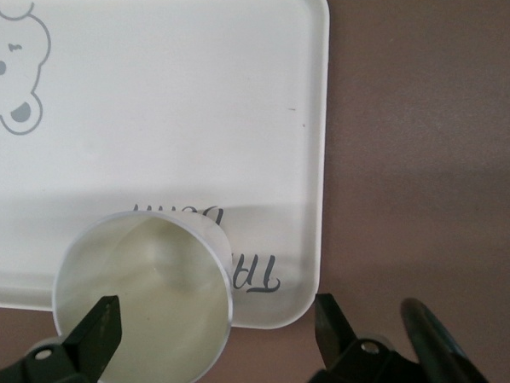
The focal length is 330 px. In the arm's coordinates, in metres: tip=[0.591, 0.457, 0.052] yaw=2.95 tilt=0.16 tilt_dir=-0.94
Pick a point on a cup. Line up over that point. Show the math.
Cup: at (164, 261)
Where the gripper would land: (230, 271)
Offset right in the picture ≈ -0.043 m
Offset up in the picture ≈ 0.006 m
Picture right, in the arm's axes = (cos(yaw), sin(yaw)) = (cos(2.95), sin(2.95)) = (-0.982, 0.190)
Picture up, in the arm's axes = (-sin(yaw), cos(yaw)) = (-0.190, -0.982)
Move = offset right · picture right + offset up · picture up = -0.043 · (-0.982, 0.190) + 0.006 · (-0.190, -0.982) = (0.041, -0.014) m
New position = tip + move = (0.591, 0.457) + (0.041, -0.014) = (0.632, 0.443) m
Distance to move = √(0.041² + (-0.014)²) = 0.043 m
Lined up to begin with (within 0.02 m)? 0.043 ≥ 0.02, so no
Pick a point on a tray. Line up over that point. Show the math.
Tray: at (143, 92)
Where the gripper would land: (230, 271)
Offset right in the picture ≈ -0.055 m
Offset up in the picture ≈ 0.117 m
Picture right, in the arm's axes = (cos(yaw), sin(yaw)) = (cos(2.95), sin(2.95)) = (-0.982, 0.190)
Picture up, in the arm's axes = (-sin(yaw), cos(yaw)) = (-0.190, -0.982)
Move = offset right · picture right + offset up · picture up = -0.055 · (-0.982, 0.190) + 0.117 · (-0.190, -0.982) = (0.032, -0.125) m
New position = tip + move = (0.591, 0.457) + (0.032, -0.125) = (0.623, 0.332) m
Distance to move = √(0.032² + (-0.125)²) = 0.129 m
Lined up to begin with (within 0.02 m)? 0.129 ≥ 0.02, so no
